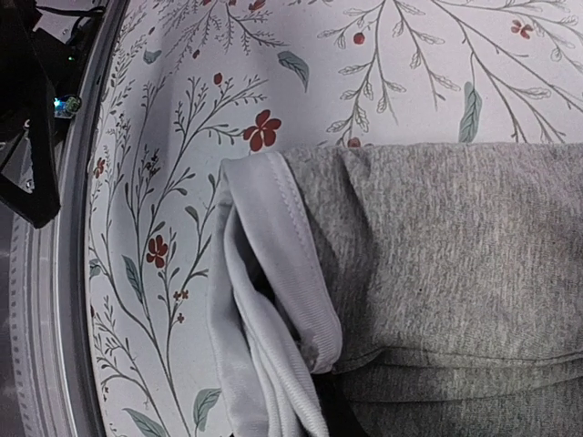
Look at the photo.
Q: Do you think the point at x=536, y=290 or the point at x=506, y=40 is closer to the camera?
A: The point at x=536, y=290
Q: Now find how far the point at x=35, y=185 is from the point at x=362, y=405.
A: 15.4 cm
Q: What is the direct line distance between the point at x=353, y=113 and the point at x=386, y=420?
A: 11.2 cm
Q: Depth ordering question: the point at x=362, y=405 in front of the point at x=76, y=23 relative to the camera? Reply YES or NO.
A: YES
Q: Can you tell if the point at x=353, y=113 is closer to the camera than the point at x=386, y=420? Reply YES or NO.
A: NO
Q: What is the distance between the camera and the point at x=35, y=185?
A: 10.2 cm
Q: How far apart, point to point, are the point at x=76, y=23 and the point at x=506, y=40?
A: 47.7 cm
